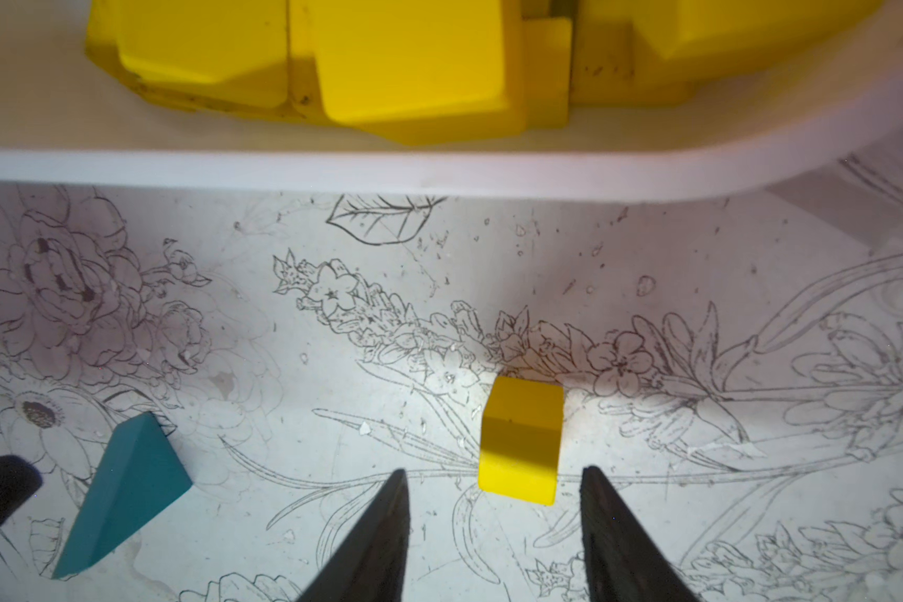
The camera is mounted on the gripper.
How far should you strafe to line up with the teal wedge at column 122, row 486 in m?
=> 0.16 left
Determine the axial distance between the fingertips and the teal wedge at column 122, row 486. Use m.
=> 0.04
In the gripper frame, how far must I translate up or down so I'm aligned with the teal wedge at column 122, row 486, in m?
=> 0.05 down
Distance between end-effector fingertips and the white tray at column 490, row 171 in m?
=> 0.08
